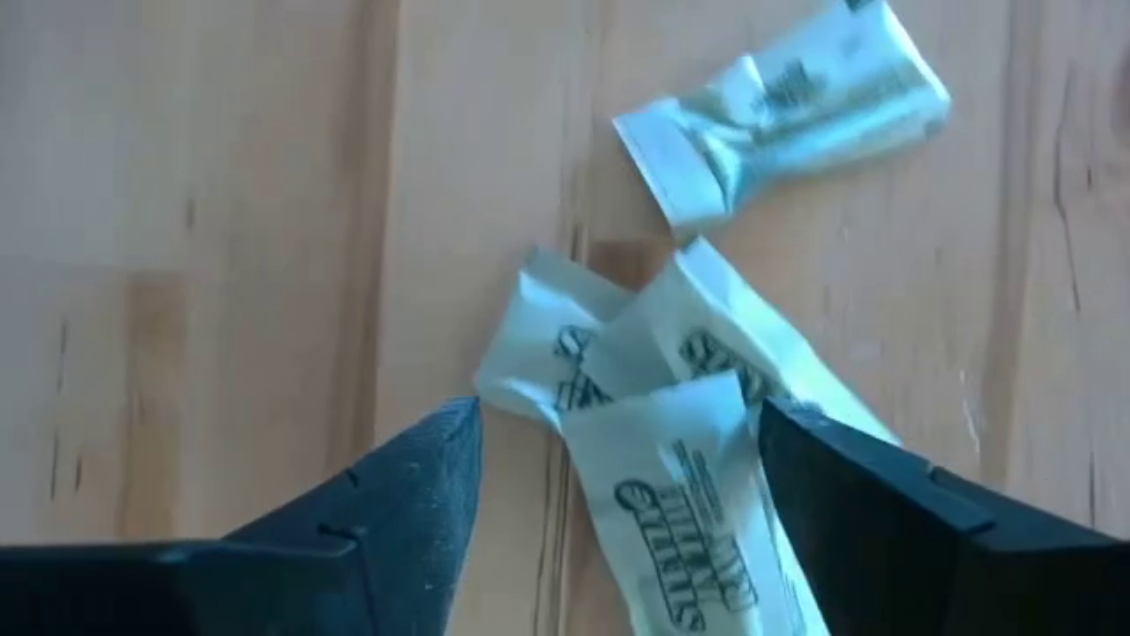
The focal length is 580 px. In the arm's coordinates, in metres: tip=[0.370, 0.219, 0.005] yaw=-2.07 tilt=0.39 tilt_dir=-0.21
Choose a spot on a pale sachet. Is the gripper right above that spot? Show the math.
Pale sachet: pixel (532, 382)
Where the gripper would land: (627, 415)
Gap right in the picture ~ -0.020 m
Gap up in the picture ~ 0.006 m
Picture right, in the arm's axes = (cos(yaw), sin(yaw)) = (cos(-2.07), sin(-2.07)) = (-0.479, -0.878)
Picture up, in the arm's axes = (-sin(yaw), cos(yaw)) = (0.878, -0.479)
Move = gap right * picture right + gap up * picture up = -0.020 * (-0.479, -0.878) + 0.006 * (0.878, -0.479) = (0.015, 0.015) m
Target = tip + move = (0.370, 0.219) + (0.015, 0.015) = (0.385, 0.234) m
Distance to move = sqrt(0.015**2 + 0.015**2) = 0.021 m
Lined up (within 0.02 m)? 0.021 >= 0.02, so no
